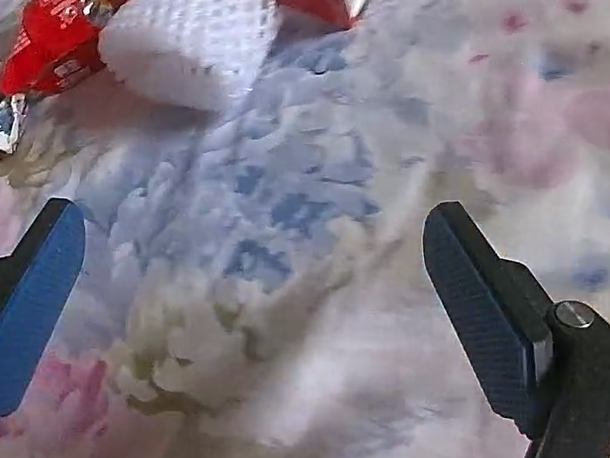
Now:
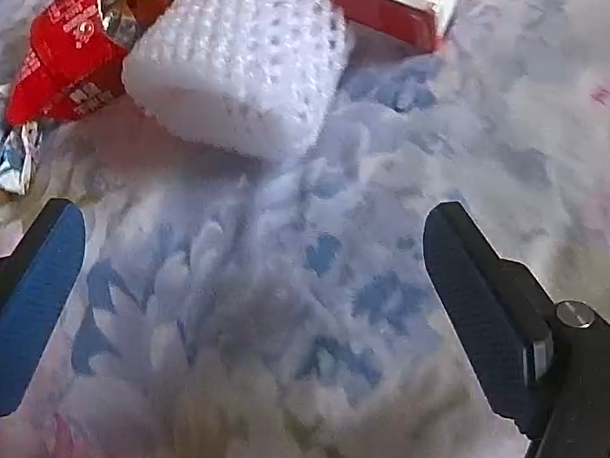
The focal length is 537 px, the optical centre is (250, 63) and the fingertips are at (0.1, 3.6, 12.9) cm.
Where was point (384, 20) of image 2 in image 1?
[306, 2]
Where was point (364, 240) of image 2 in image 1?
[282, 169]
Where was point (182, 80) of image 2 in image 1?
[145, 44]
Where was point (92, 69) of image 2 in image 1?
[74, 46]
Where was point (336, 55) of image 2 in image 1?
[266, 28]
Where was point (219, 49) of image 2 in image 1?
[172, 18]
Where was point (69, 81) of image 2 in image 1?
[54, 56]
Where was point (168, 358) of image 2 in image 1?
[125, 270]
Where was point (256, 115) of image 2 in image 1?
[201, 73]
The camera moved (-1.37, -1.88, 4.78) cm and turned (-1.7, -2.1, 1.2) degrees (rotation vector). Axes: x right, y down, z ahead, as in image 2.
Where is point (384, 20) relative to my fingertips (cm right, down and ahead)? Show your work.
Match in image 1: (306, 2)
Lens distortion: small
Corrected for the turn = (306, 2) rotated by (1.7, 2.1, -1.2) degrees = (325, -16)
Parallax in x = 325 - 384 = -59 px
Pixels from centre = 325 - 250 = 75 px
Depth = (focal length * move right - pixels from centre * move ahead) / parallax = (537 * (-1.37) - 75 * 4.78) / (-59) = (-735.69 - 358.5) / (-59) = -1094.19 / (-59) = 18.5 cm
Right of the camera = (x - centre x) * depth / focal length = (384 - 250) * 18.5 / 537 = 4.6 cm
Down from the camera = (y - centre y) * depth / focal length = (20 - 63) * 18.5 / 537 = -1.5 cm
From the fingertips = (right, down, depth) - fingertips = (4.6, -1.5, 18.5) - (0.1, 3.6, 12.9) = (4.5, -5.1, 5.6) cm
Between the fingers? no
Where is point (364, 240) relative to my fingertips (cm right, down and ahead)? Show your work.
Match in image 1: (282, 169)
Lens distortion: too large to triangulate
Depth by eye ≈ 14.9 cm
Right of the camera ≈ 3.3 cm
Down from the camera ≈ 5.2 cm
From the fingertips = (right, down, depth) - fingertips = (3.3, 5.2, 14.9) - (0.1, 3.6, 12.9) = (3.2, 1.6, 2.0) cm
Between the fingers? no
